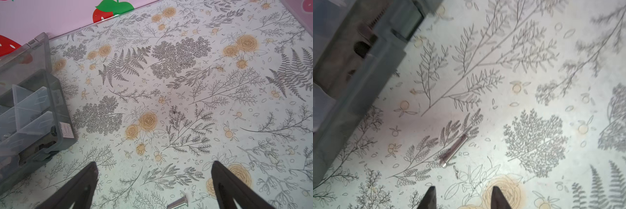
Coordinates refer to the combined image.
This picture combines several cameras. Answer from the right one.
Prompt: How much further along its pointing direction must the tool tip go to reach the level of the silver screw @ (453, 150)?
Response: About 0.057 m.

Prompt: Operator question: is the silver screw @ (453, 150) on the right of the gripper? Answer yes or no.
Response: No.

